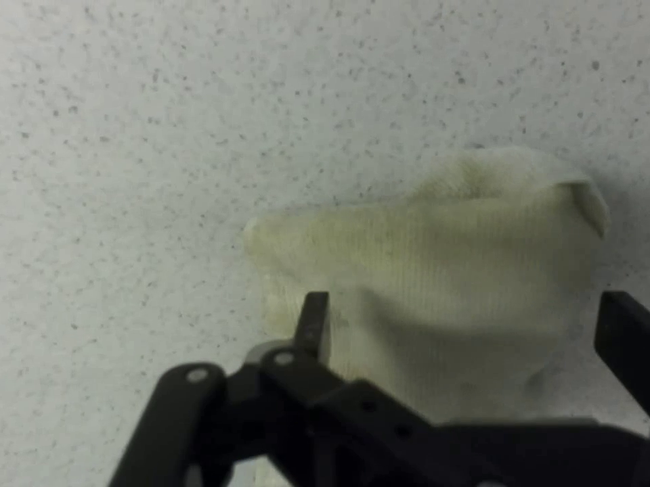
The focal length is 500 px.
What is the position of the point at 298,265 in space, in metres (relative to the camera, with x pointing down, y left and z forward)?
(0.008, 0.010, 0.188)

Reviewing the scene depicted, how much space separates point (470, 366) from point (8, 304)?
0.191 metres

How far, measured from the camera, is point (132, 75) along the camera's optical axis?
7.07 inches

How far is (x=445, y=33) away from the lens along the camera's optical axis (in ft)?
0.559

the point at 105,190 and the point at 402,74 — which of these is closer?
the point at 402,74

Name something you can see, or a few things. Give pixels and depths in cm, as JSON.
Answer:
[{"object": "cloth", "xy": [431, 264], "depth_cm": 16.9}]

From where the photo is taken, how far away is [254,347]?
0.223 metres

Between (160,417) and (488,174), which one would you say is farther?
(488,174)

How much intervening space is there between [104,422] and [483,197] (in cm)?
20.3

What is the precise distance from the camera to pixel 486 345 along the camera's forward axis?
17.8 cm

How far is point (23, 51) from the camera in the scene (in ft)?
0.583

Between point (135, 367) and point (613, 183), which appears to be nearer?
point (613, 183)

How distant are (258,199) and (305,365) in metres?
0.097

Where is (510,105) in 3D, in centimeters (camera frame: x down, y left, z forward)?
(-5.1, -6.9, 17.9)

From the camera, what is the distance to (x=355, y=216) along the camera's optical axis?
17.5cm

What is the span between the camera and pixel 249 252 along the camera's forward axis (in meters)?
0.198

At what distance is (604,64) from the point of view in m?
0.172

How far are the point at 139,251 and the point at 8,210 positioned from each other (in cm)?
4.9
